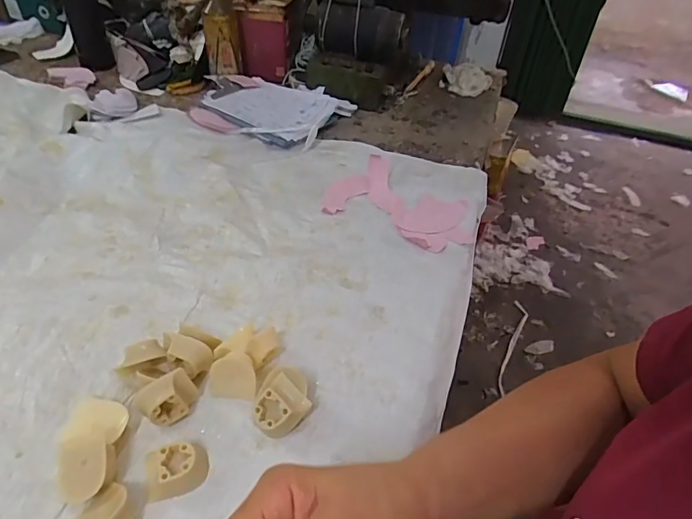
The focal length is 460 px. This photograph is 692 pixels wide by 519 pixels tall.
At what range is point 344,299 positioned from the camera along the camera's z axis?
0.536m

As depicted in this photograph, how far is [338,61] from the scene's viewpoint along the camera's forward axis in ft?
2.823

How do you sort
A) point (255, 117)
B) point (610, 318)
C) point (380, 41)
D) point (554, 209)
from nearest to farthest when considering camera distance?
point (255, 117), point (380, 41), point (610, 318), point (554, 209)

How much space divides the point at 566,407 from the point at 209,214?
477 millimetres

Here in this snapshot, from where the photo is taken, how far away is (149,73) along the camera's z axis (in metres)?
0.930

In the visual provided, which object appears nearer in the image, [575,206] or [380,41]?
[380,41]

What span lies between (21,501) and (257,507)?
0.864 ft

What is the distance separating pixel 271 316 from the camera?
510 mm

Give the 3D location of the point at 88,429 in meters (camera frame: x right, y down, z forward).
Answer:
(-0.212, 0.140, 0.382)

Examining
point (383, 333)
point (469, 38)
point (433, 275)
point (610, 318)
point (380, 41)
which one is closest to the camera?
point (383, 333)

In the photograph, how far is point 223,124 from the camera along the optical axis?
0.800m

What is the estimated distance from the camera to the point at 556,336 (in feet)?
4.707

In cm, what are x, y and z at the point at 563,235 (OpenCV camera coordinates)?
(83.7, -9.1, 178.5)

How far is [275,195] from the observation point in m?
0.664

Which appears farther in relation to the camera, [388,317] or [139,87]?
[139,87]

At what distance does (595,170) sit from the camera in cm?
223.2

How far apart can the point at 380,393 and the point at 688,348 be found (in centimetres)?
26.2

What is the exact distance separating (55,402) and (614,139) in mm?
2806

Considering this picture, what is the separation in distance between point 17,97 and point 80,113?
0.585ft

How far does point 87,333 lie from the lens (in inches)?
18.64

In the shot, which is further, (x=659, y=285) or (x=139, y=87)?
(x=659, y=285)

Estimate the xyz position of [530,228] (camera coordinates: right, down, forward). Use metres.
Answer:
(0.728, -0.122, 1.826)

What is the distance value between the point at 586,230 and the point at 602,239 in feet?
0.218
